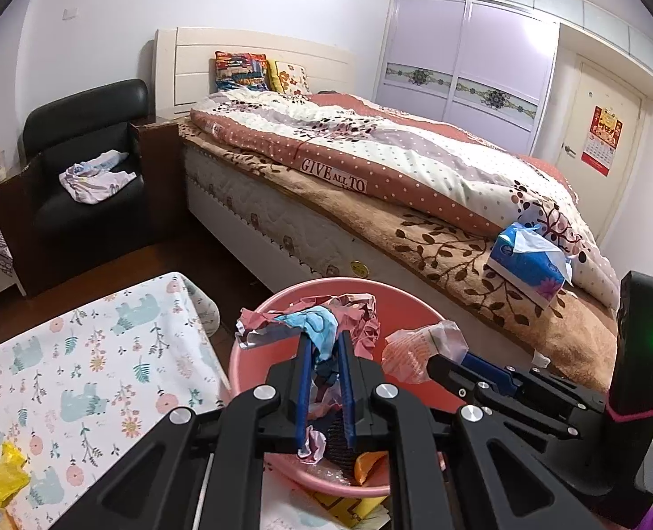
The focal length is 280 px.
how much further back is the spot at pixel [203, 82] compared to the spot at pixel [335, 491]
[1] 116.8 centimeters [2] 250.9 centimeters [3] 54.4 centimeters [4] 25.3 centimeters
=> [1] 116.8 centimeters
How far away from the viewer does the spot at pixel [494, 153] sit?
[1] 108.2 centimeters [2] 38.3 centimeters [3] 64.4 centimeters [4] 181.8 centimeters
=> [3] 64.4 centimeters
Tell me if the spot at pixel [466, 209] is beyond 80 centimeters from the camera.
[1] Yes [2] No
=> [2] No
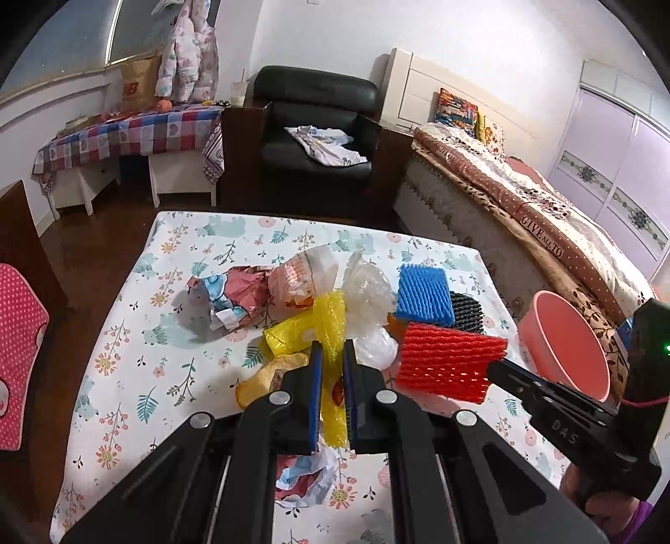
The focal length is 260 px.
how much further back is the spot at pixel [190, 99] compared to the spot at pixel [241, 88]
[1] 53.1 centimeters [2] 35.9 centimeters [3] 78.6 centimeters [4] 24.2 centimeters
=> [4] 24.2 centimeters
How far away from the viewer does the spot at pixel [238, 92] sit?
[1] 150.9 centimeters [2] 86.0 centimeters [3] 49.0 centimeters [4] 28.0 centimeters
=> [2] 86.0 centimeters
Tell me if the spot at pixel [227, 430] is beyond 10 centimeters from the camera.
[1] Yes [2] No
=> [2] No
